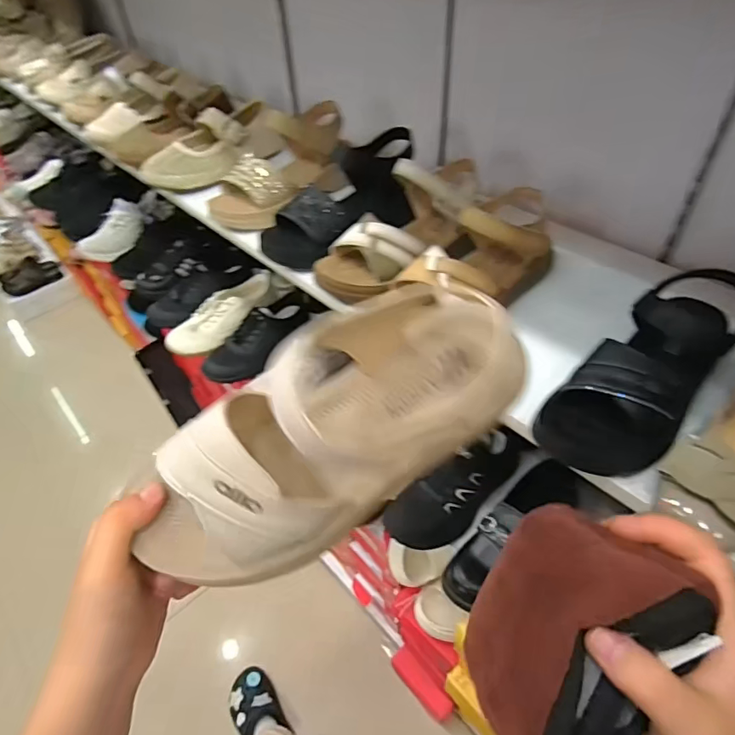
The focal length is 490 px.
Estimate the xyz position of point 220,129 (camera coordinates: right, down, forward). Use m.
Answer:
(-0.224, -0.363, 0.749)

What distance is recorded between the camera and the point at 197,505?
0.241 m

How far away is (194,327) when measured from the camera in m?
0.975

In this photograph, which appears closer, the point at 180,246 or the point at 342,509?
the point at 342,509

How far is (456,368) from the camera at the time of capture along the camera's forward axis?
26.1 cm

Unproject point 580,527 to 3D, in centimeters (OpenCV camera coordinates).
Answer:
(9.1, 6.8, 20.9)

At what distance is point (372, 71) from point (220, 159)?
273mm

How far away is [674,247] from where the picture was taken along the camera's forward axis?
0.562 metres

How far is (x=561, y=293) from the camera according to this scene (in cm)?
57.4

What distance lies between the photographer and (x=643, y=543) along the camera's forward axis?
21.8cm

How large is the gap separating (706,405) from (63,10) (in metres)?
1.740

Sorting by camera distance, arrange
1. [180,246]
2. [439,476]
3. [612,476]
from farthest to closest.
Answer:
1. [180,246]
2. [439,476]
3. [612,476]

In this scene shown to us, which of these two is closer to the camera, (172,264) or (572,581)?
(572,581)

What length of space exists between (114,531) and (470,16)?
82.2 centimetres

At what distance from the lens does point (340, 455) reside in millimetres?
261

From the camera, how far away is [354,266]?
21.94 inches

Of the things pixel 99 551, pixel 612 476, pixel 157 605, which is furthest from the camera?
pixel 612 476

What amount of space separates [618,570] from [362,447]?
0.127m

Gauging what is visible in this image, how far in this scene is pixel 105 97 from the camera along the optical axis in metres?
0.965

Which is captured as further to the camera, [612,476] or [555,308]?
[555,308]

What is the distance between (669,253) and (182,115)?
76.6 cm

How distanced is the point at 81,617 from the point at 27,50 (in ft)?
5.241

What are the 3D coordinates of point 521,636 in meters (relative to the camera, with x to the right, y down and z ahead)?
(0.065, 0.115, 0.209)
